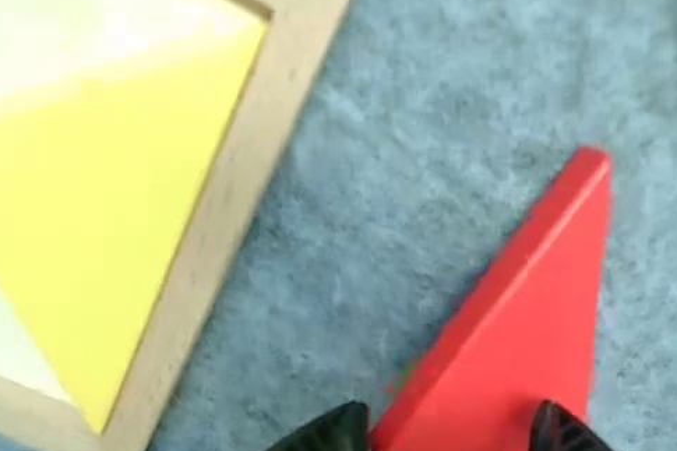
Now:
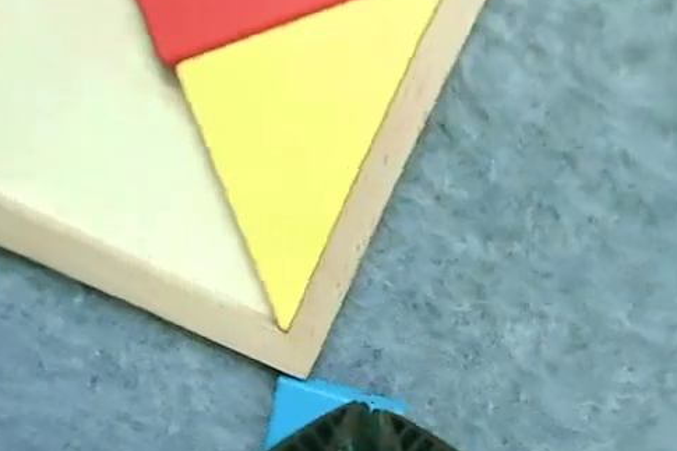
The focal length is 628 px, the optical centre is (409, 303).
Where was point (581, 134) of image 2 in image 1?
[445, 253]
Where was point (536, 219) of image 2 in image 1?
[389, 339]
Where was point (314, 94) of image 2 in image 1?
[99, 200]
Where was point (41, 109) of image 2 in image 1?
out of view
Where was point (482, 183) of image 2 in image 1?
[325, 296]
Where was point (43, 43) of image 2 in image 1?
out of view
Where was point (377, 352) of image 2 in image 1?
out of view
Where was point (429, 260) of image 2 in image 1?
[265, 369]
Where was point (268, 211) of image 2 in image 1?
[61, 324]
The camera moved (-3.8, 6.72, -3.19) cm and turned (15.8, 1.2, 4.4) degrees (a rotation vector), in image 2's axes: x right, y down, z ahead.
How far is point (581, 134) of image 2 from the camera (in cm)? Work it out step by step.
Same point in image 1: (445, 253)
Lens distortion: small
With the camera's turn undone = (445, 253) rotated by (-15.8, -1.2, -4.4) degrees = (435, 426)
Shift in y = 426 - 134 = 292 px
Pixels from centre = 426 - 303 = 123 px
Depth = (focal length * move down - pixels from centre * move ahead) / shift = (628 * 6.72 - 123 * (-3.19)) / 292 = (4220.16 - (-392.37)) / 292 = 4612.53 / 292 = 15.8 cm
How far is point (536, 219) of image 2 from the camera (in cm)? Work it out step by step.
Same point in image 1: (389, 339)
Lens distortion: small
With the camera's turn undone = (389, 339) rotated by (-15.8, -1.2, -4.4) degrees = (384, 522)
Shift in y = 522 - 219 = 303 px
Pixels from centre = 522 - 303 = 219 px
Depth = (focal length * move down - pixels from centre * move ahead) / shift = (628 * 6.72 - 219 * (-3.19)) / 303 = (4220.16 - (-698.61)) / 303 = 4918.77 / 303 = 16.2 cm
